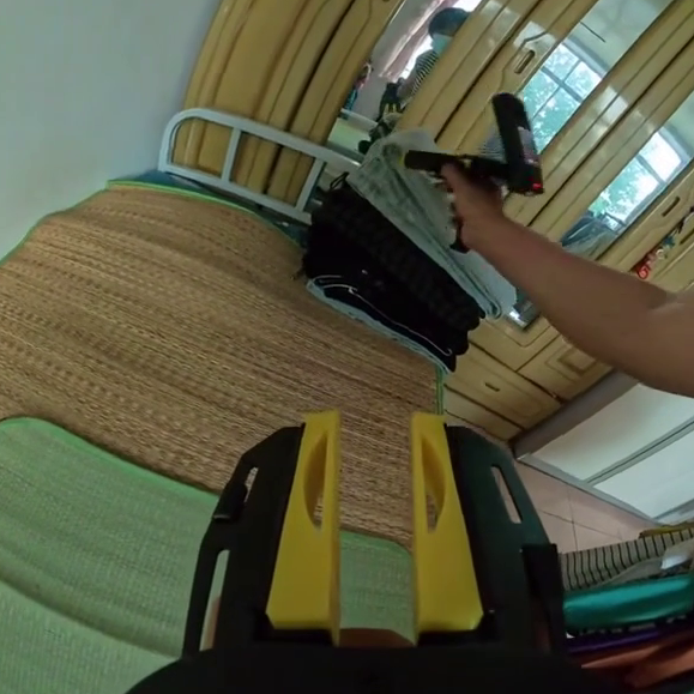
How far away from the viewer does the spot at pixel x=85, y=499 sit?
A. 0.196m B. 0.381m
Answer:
B. 0.381m
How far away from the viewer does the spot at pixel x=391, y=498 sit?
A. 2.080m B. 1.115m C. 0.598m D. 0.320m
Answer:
C. 0.598m
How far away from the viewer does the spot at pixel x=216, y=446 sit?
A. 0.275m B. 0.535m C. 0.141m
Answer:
B. 0.535m
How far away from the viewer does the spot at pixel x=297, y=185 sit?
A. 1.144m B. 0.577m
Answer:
A. 1.144m
